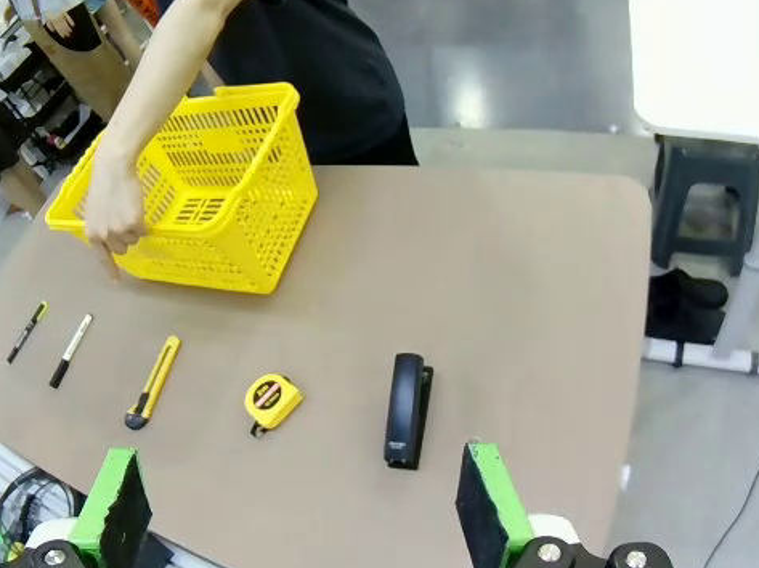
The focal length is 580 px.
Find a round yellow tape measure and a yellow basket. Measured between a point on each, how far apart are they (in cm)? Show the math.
Round yellow tape measure: pixel (270, 400), depth ≈ 67.6 cm
Yellow basket: pixel (223, 219), depth ≈ 63.9 cm
Gap across the image ≈ 21.5 cm
Depth gap = 67.6 - 63.9 = 3.7 cm
Distance = sqrt(gap across the image^2 + depth gap^2) = sqrt(21.5^2 + 3.7^2) = 21.8 cm
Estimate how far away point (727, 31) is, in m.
0.742
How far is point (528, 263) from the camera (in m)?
0.662
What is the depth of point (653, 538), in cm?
111.7
